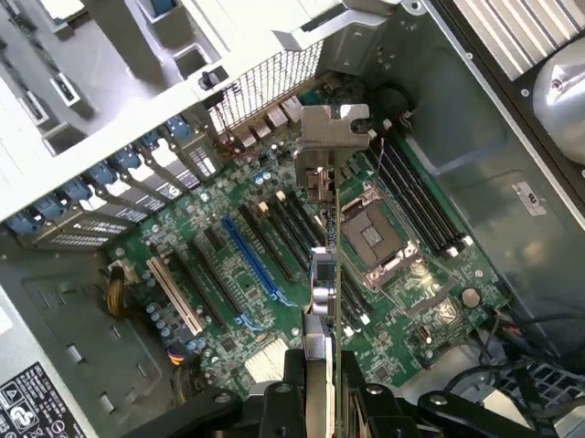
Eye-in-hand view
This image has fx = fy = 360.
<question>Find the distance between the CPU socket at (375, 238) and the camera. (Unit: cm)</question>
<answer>37.5 centimeters.</answer>
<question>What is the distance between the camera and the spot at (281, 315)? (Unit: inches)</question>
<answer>14.2 inches.</answer>
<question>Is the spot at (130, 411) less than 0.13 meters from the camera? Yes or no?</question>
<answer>No.</answer>
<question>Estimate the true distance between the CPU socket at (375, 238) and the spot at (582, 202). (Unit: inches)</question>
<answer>7.0 inches.</answer>
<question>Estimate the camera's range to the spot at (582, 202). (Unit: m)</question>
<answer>0.233 meters.</answer>
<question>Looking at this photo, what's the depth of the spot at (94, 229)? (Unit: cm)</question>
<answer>29.9 centimeters.</answer>
